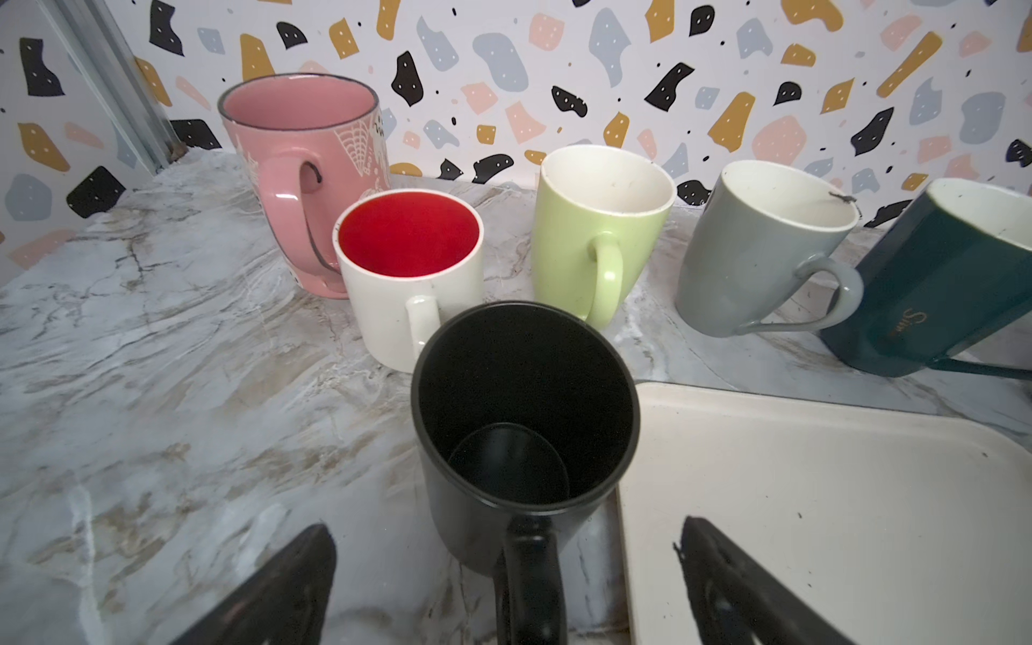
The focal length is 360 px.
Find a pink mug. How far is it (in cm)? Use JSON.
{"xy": [331, 171], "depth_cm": 20.5}
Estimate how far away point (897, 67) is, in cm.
35.3
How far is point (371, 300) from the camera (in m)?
0.192
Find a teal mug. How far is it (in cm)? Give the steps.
Position in the image: (933, 310)
Opposite edges: (925, 366), (929, 183)
Apparent size = sqrt((929 - 925)**2 + (366 - 183)**2) = 183 px
Actual size ~ 11.2 cm
Distance = focal length * actual size / apparent size = 360 * 11.2 / 183 = 22.0 cm
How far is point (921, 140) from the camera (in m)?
0.394
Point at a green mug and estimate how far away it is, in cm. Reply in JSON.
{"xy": [607, 193], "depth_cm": 25.3}
